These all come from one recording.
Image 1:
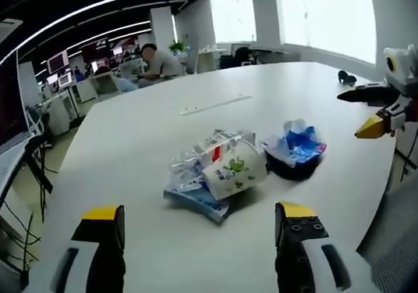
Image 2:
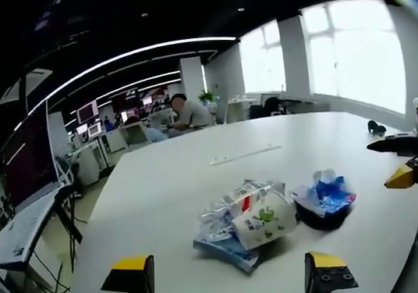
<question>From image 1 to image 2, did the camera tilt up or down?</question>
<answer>Up</answer>
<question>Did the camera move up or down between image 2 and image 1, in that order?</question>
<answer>Down</answer>
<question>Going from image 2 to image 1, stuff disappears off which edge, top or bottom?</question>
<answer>Top</answer>
